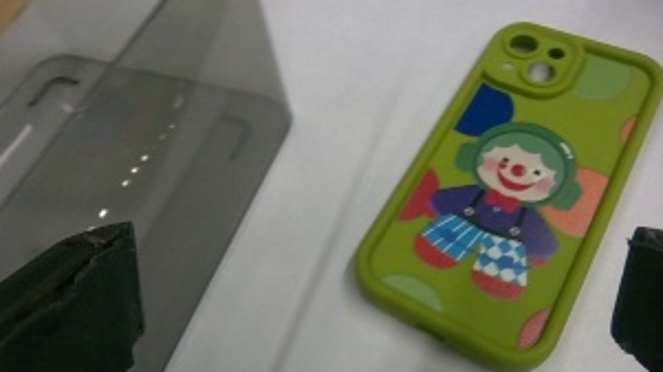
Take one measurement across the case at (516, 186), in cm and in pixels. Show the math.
Actual size ≈ 7.5 cm
Endpoints: (425, 141), (604, 230)
Size in pixels = √((604 - 425)² + (230 - 141)²) = 200 px
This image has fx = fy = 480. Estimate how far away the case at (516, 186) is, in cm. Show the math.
Distance = focal length × actual size / size in pixels = 480 × 7.5 / 200 = 18.0 cm
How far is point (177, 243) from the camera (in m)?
0.165
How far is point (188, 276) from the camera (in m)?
0.177
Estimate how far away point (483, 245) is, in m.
0.174
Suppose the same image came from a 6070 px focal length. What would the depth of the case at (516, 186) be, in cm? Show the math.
Distance = focal length × actual size / size in pixels = 6070 × 7.5 / 200 = 227.6 cm
